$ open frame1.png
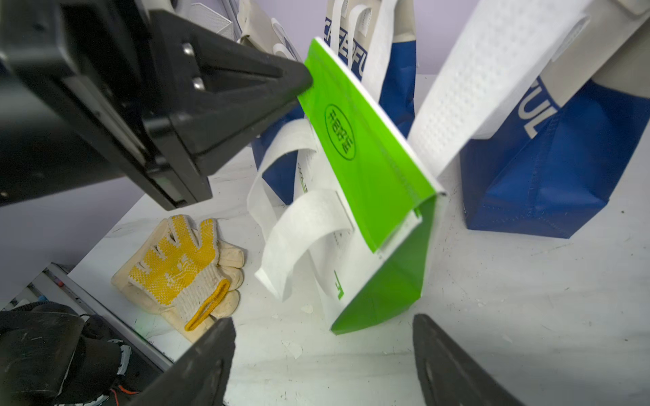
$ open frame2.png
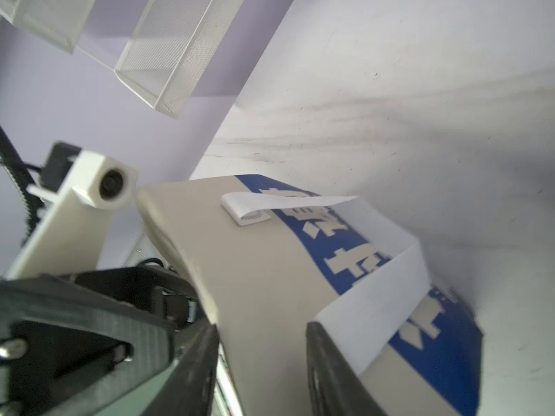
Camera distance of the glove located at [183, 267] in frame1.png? The picture puts the glove located at [183, 267] in frame1.png at a depth of 37.2 centimeters.
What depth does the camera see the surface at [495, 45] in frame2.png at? The depth of the surface at [495, 45] in frame2.png is 29.3 centimeters.
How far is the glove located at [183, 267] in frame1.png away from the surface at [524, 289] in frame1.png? The distance of the glove located at [183, 267] in frame1.png from the surface at [524, 289] in frame1.png is about 48.2 centimeters.
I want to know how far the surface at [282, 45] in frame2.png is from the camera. The camera is separated from the surface at [282, 45] in frame2.png by 50.8 centimeters.
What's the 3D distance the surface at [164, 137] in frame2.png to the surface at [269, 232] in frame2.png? The distance of the surface at [164, 137] in frame2.png from the surface at [269, 232] in frame2.png is about 50.4 centimeters.
